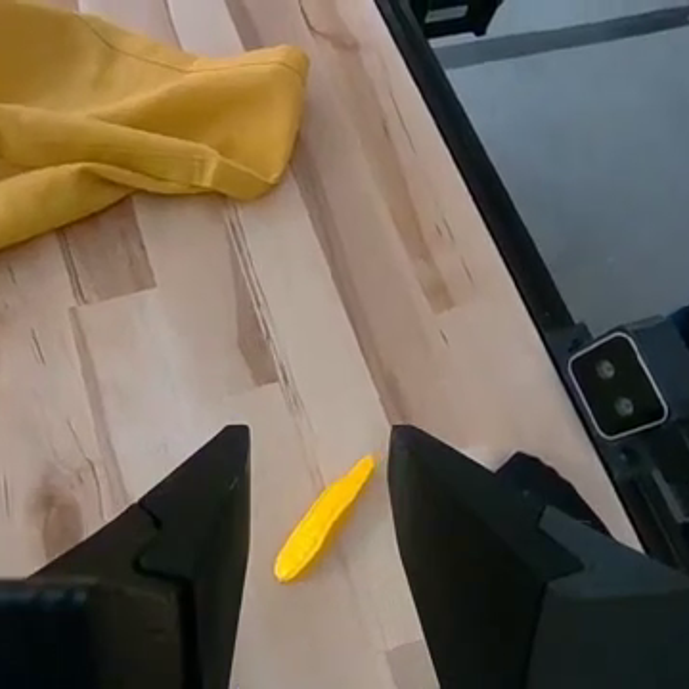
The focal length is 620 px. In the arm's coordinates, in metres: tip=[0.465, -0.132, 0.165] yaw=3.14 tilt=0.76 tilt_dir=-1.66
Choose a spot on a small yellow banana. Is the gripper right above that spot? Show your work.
Small yellow banana: at (305, 542)
Where the gripper would land: (264, 554)
Offset right in the image ≈ 0.016 m
Offset up in the image ≈ 0.004 m
Image right, in the arm's axes = (cos(yaw), sin(yaw)) = (cos(3.14), sin(3.14)) = (-1.000, 0.002)
Image up, in the arm's axes = (-sin(yaw), cos(yaw)) = (-0.002, -1.000)
Move = offset right · image right + offset up · image up = 0.016 · (-1.000, 0.002) + 0.004 · (-0.002, -1.000) = (-0.016, -0.004) m
Goal = tip + move = (0.465, -0.132) + (-0.016, -0.004) = (0.449, -0.136) m
Length of the move = √((-0.016)² + (-0.004)²) = 0.016 m
Lined up (within 0.02 m)? 0.016 < 0.02, so yes
